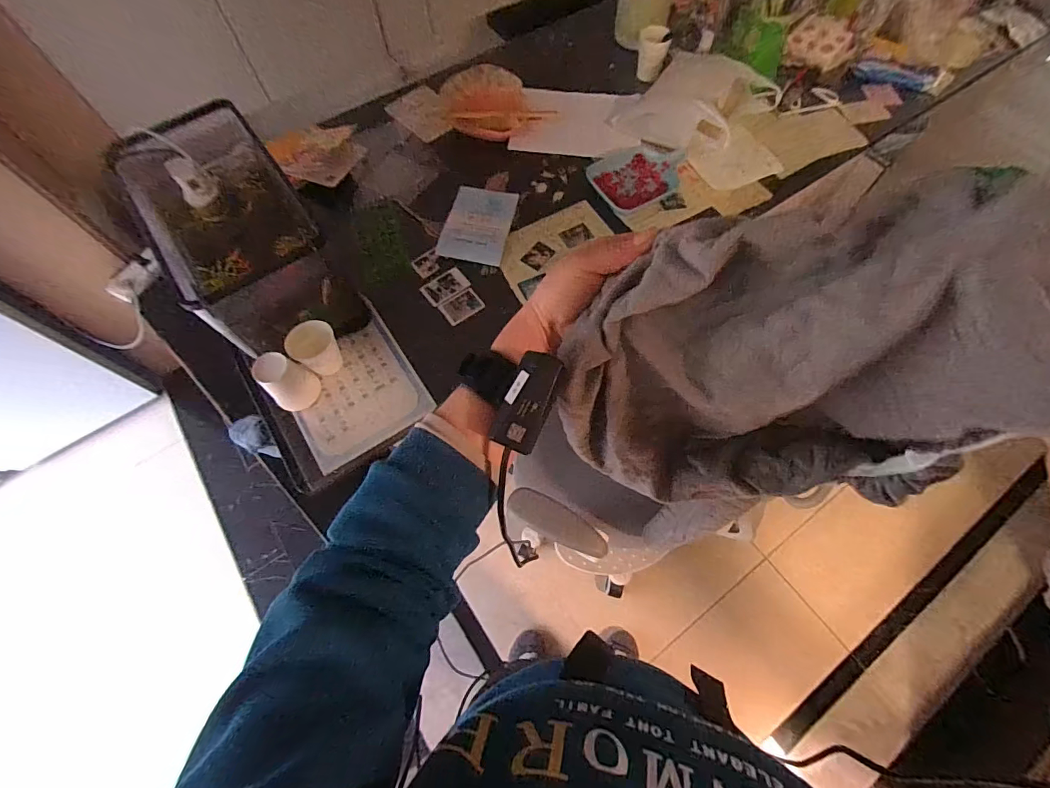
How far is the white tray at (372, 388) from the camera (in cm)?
78.7
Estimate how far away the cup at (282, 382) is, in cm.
74.2
